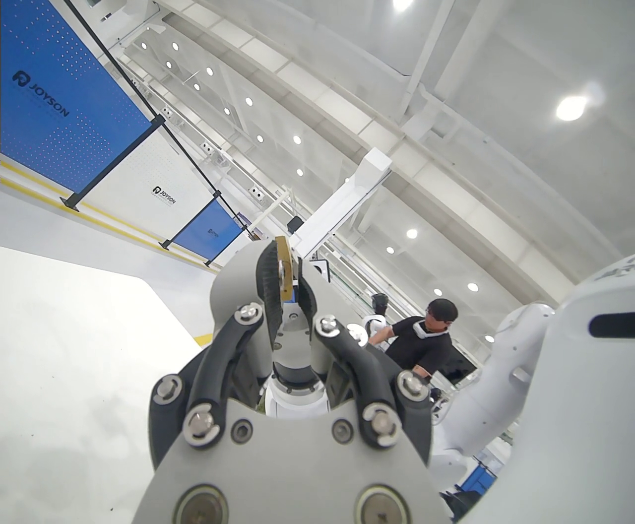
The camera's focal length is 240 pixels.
### Now find how far the spot at pixel <119, 301> is from the spot at pixel <137, 456>. [centimeters]
34.1 cm.

### Now find how far the spot at pixel <154, 368> is from the spot at pixel <117, 252>. [centimeters]
210.3 cm.

### Now find how far the spot at pixel <58, 242> is from the spot at pixel <171, 365>. [centimeters]
165.2 cm.

### Depth estimate for the spot at pixel <58, 242>, please. [centimeters]
145.1 cm.

### Could you check which is nearer to the camera, the spot at pixel <117, 252> or the spot at pixel <88, 109>?
The spot at pixel <88, 109>.

### Can you tell how far the spot at pixel <171, 365> is from the camera in centimeters?
49.9 cm.

### The spot at pixel <137, 456> is how far from the camera in centimeters?
29.0 cm.

